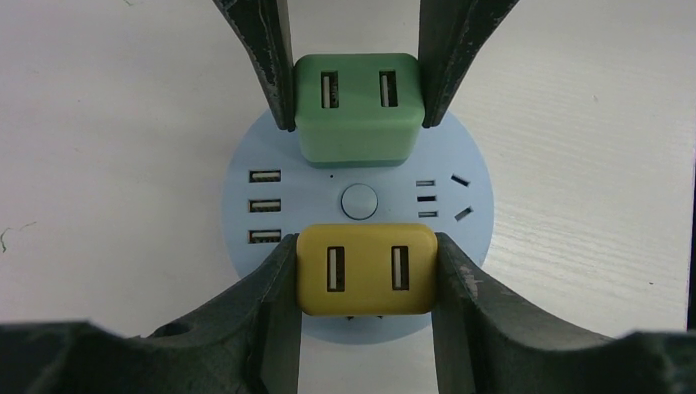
- How far does the camera sit from the green plug at pixel (357, 107)?
[1] 6.0 centimetres [2] 27.6 centimetres [3] 12.9 centimetres
- [3] 12.9 centimetres
- How far is the green plug at pixel (357, 107) to the white table at pixel (96, 97)?
[1] 6.8 centimetres [2] 10.4 centimetres [3] 16.0 centimetres
- [3] 16.0 centimetres
- which is nearer, the round blue socket hub at pixel (466, 232) or the white table at pixel (96, 97)
[1] the white table [2] the round blue socket hub
- [2] the round blue socket hub
- Please compute the straight-line distance between point (524, 142) and the yellow plug at pixel (366, 269).
[1] 5.8 centimetres [2] 20.4 centimetres [3] 13.4 centimetres [4] 8.8 centimetres
- [3] 13.4 centimetres
- Is it point (389, 227) or point (524, 142) that's farther from the camera?
[1] point (389, 227) [2] point (524, 142)
- [2] point (524, 142)
- Calculate the distance from point (622, 331) to point (17, 252).
[1] 27.2 centimetres [2] 17.1 centimetres [3] 43.2 centimetres [4] 68.8 centimetres
- [1] 27.2 centimetres
- does the camera sit more than 25 centimetres from the yellow plug at pixel (366, 269)
[1] No [2] Yes
- [1] No
- Looking at this photo, is point (622, 331) farther from the camera than point (562, 65)?
[1] No [2] Yes
- [1] No
